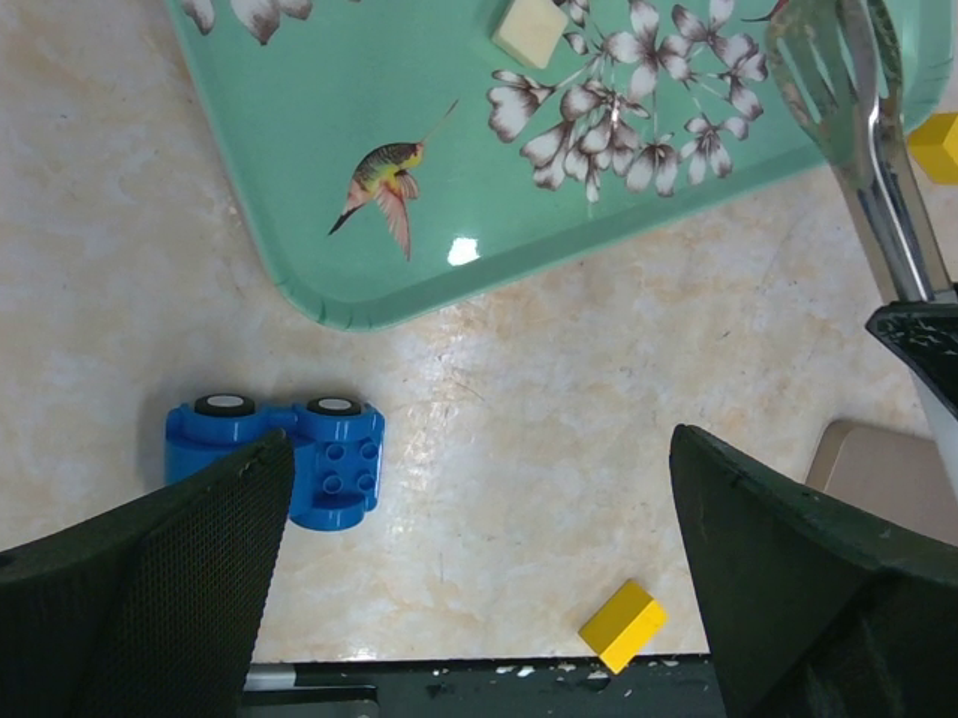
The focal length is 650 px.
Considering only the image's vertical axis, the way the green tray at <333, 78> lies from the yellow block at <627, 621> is up.
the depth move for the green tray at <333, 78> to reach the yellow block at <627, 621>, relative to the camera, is farther
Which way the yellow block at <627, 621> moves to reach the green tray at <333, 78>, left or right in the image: left.
